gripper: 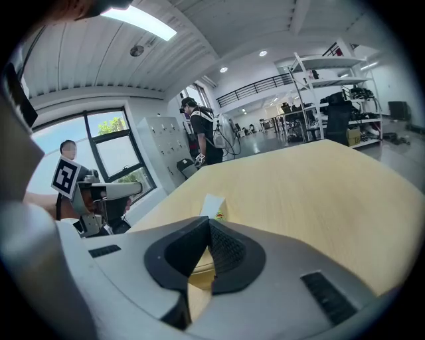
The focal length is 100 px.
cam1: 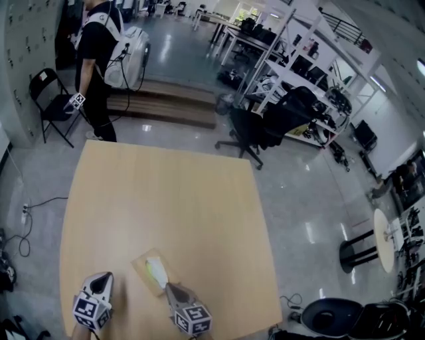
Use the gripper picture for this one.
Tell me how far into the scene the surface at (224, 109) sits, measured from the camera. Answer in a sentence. The surface at (224, 109) appears at a camera distance of 4.30 metres.
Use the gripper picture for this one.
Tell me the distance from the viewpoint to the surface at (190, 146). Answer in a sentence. The distance between the lens and the surface at (190, 146) is 2.92 metres.
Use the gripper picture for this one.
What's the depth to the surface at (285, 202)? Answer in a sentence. The camera is separated from the surface at (285, 202) by 0.23 metres.
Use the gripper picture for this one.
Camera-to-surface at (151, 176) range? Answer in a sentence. From the lens, the surface at (151, 176) is about 2.18 metres away.
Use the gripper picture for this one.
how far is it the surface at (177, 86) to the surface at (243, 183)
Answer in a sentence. As the crow flies, the surface at (177, 86) to the surface at (243, 183) is 3.04 metres.
